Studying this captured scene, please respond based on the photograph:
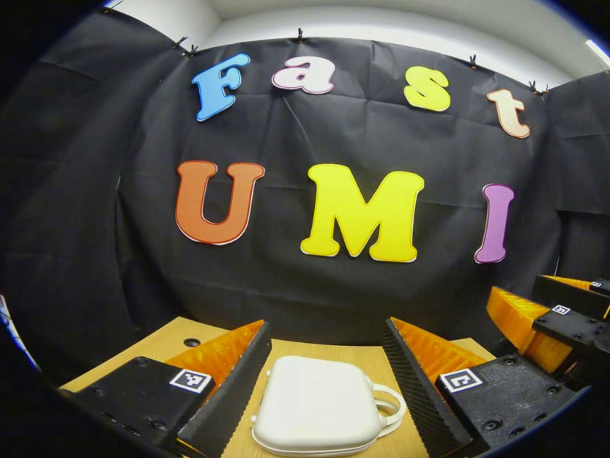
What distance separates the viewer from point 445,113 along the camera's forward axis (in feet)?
1.912

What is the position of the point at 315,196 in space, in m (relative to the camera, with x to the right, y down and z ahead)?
(0.029, -0.101, 0.635)

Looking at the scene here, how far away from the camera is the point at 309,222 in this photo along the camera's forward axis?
2.103 ft

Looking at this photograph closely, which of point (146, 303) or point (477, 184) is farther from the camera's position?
point (146, 303)

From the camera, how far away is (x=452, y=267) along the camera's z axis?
589 mm

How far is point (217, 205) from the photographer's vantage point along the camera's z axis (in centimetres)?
67.2

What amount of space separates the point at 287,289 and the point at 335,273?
0.496ft

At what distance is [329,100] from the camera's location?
619 millimetres

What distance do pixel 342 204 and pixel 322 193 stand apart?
6.5 cm

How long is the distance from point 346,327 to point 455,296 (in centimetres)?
36.5

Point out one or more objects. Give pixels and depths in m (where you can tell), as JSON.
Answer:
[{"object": "small white suitcase", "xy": [316, 405]}, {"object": "light wooden table", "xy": [341, 355], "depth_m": 0.587}]

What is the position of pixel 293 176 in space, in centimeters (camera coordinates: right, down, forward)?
(-3.5, -16.7, 64.4)

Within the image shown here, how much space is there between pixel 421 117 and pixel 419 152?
0.475 feet

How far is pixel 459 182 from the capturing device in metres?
0.587

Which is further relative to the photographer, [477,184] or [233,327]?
[233,327]

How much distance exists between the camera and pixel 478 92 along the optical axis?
55.0cm

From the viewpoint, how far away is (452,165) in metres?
0.588
